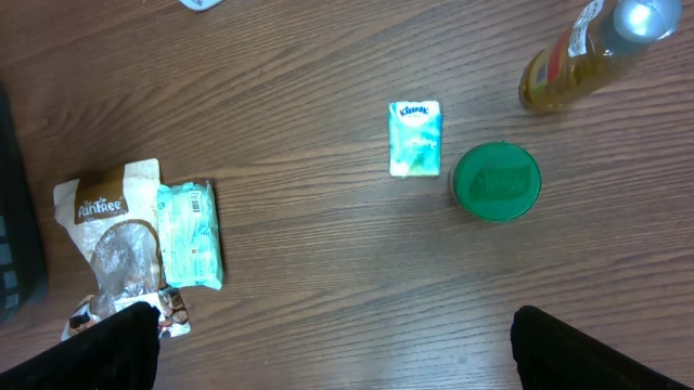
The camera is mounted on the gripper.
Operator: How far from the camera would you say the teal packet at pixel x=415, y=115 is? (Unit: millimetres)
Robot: 349 millimetres
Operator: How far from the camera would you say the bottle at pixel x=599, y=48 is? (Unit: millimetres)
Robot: 214 millimetres
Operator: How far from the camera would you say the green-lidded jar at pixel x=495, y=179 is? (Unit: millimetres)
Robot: 283 millimetres
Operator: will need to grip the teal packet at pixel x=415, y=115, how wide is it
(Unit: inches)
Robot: 1.9 inches
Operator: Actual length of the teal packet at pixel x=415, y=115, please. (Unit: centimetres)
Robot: 7.3 centimetres
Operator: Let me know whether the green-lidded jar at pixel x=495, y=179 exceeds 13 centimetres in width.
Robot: No
